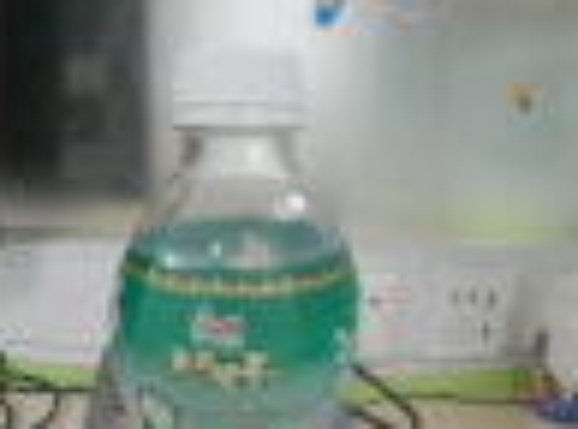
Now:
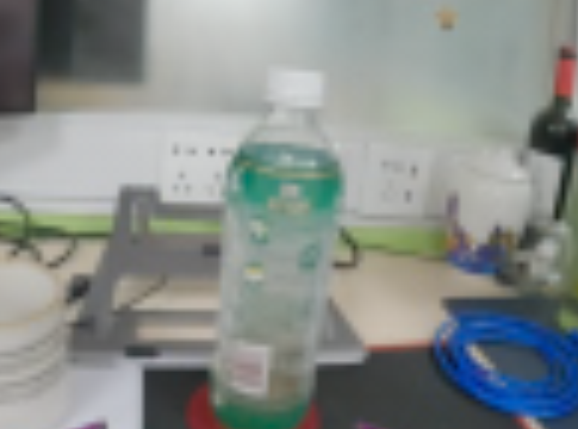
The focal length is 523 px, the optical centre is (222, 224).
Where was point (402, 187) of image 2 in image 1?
[476, 321]
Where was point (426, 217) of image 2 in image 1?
[505, 354]
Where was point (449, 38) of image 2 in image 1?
[527, 120]
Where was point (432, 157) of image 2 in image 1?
[513, 279]
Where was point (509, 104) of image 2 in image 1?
out of view
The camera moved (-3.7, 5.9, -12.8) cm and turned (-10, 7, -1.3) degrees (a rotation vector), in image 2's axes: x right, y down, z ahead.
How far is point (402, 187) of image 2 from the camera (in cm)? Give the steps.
Match in image 1: (476, 321)
Lens distortion: too large to triangulate
Depth by eye ~ 58.8 cm
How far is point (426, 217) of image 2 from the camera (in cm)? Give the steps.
Match in image 1: (505, 354)
Lens distortion: too large to triangulate
Depth by eye ~ 60.1 cm
